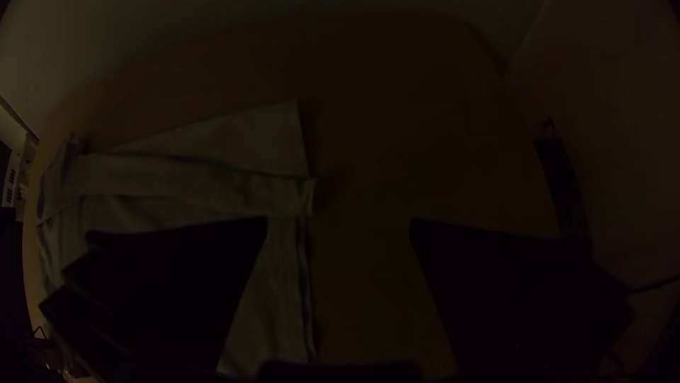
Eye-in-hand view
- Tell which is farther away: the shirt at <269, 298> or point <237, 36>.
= point <237, 36>
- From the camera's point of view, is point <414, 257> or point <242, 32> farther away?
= point <242, 32>
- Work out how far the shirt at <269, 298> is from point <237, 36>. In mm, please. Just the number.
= 388
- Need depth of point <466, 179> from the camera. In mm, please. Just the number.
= 240
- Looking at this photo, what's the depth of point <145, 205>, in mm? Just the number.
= 224
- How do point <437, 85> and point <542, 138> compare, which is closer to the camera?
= point <437, 85>
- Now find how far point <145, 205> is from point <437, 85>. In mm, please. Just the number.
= 404
